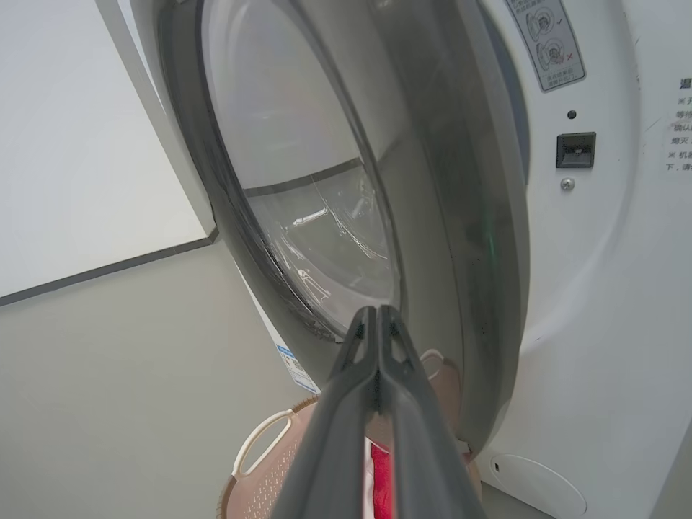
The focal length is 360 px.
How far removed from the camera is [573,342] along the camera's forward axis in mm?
253

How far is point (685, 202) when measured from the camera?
0.560 feet

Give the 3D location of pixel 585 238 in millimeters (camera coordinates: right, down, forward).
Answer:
(161, -14, 226)

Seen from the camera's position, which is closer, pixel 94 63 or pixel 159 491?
pixel 159 491

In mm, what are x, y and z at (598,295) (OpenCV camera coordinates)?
(169, 25, 225)

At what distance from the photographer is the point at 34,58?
3.733 ft

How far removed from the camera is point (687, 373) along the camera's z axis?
209mm

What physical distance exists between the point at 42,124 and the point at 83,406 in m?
0.985

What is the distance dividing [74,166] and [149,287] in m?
0.500

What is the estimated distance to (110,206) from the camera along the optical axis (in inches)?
53.60

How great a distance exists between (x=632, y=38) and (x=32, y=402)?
1.255 metres

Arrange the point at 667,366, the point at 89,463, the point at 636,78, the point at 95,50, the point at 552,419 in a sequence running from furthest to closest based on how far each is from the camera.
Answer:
the point at 95,50, the point at 89,463, the point at 552,419, the point at 667,366, the point at 636,78

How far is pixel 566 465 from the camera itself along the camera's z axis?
321 mm

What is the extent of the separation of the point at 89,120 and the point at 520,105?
147.6 centimetres

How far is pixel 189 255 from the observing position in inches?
61.17

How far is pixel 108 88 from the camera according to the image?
122.8 centimetres

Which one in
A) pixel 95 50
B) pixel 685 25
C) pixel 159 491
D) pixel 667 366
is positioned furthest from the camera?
pixel 95 50

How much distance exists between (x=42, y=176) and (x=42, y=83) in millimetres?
316

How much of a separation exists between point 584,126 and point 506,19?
78 mm

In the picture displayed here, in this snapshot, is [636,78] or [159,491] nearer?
[636,78]

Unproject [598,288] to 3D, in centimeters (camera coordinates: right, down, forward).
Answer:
(16.8, 2.0, 22.3)

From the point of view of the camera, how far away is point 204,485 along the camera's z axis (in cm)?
58.8

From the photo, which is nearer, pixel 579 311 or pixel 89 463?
pixel 579 311
